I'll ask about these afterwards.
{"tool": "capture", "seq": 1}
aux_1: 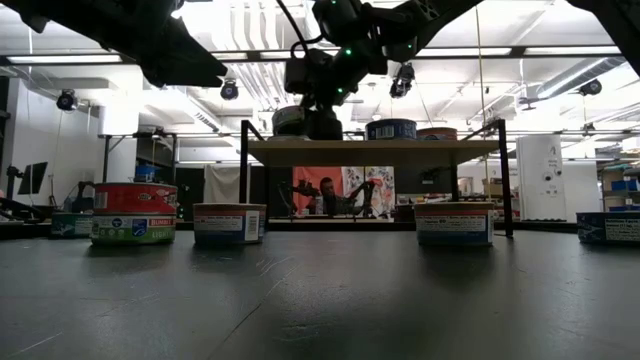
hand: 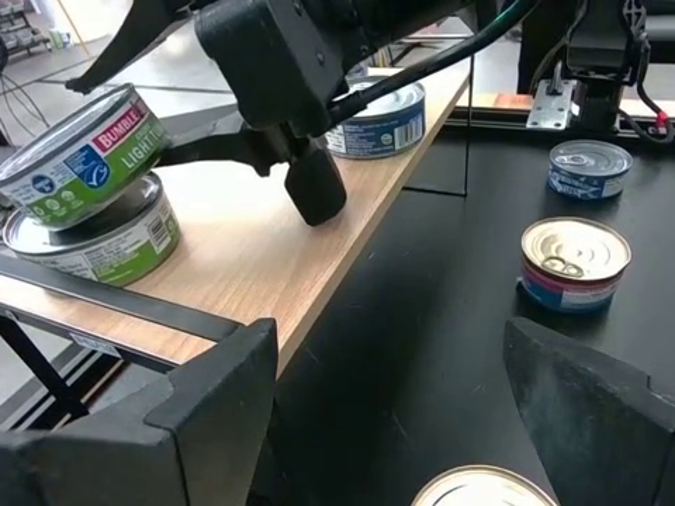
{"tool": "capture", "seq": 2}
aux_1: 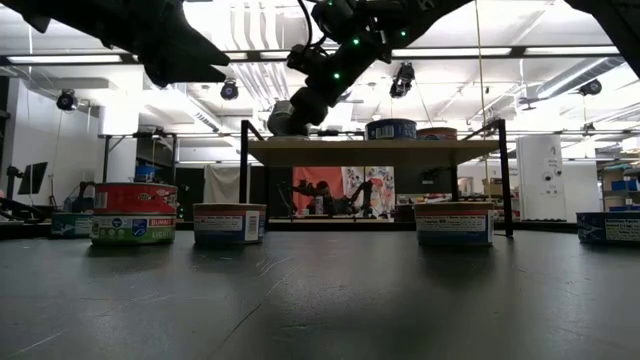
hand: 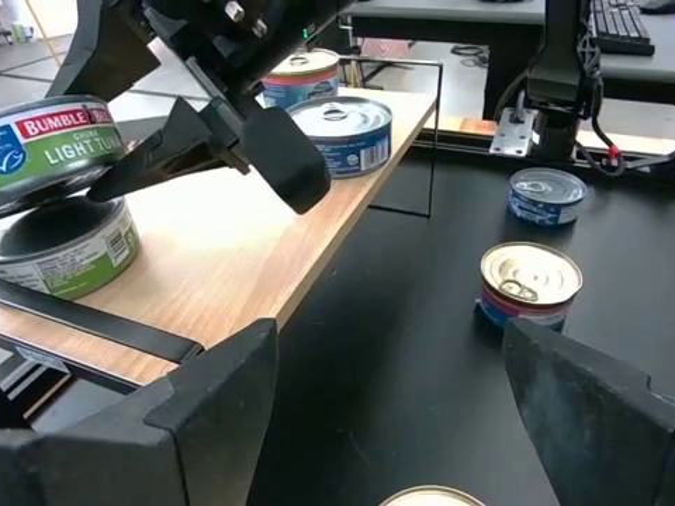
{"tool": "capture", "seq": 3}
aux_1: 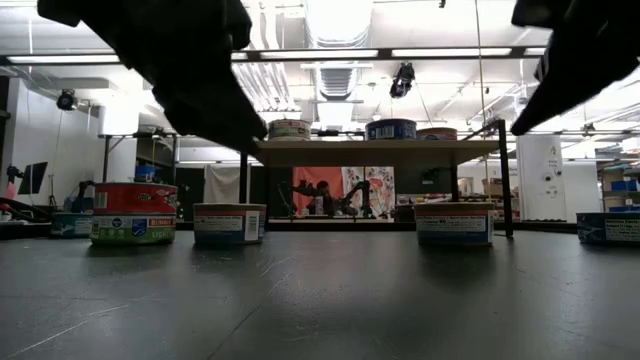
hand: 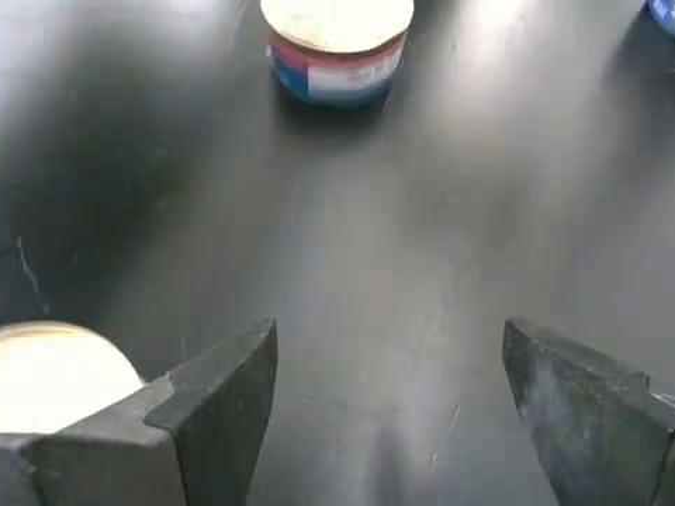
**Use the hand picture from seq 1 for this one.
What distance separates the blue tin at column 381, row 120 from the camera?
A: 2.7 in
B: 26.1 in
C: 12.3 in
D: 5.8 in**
C

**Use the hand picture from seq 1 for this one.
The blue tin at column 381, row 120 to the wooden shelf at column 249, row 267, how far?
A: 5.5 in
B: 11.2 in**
A

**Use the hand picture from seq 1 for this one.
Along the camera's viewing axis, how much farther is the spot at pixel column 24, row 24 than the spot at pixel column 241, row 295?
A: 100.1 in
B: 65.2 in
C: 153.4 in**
C

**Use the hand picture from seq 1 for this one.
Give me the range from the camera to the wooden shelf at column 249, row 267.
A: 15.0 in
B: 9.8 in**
B

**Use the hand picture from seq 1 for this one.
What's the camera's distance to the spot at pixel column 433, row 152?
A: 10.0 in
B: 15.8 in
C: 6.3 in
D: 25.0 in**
D

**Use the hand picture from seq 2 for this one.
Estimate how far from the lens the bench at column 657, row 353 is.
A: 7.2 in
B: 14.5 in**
B

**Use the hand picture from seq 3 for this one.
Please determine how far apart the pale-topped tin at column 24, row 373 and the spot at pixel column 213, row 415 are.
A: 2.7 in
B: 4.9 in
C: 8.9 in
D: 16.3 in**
B

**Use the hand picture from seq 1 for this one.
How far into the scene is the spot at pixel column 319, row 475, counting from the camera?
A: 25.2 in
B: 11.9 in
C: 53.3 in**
B

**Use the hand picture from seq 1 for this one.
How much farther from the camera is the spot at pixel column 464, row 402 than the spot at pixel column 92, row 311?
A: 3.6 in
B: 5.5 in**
A

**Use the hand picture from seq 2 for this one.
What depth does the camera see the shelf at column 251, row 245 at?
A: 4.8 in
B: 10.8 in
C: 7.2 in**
B

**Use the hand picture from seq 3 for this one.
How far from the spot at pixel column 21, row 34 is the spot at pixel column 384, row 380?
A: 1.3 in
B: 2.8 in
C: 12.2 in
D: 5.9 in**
C

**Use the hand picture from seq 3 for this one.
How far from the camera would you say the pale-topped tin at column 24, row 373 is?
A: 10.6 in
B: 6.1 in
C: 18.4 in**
B

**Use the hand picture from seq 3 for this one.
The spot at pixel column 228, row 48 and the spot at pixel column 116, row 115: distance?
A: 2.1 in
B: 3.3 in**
B

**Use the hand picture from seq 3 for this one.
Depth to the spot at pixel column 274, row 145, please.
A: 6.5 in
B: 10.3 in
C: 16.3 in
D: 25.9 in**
B

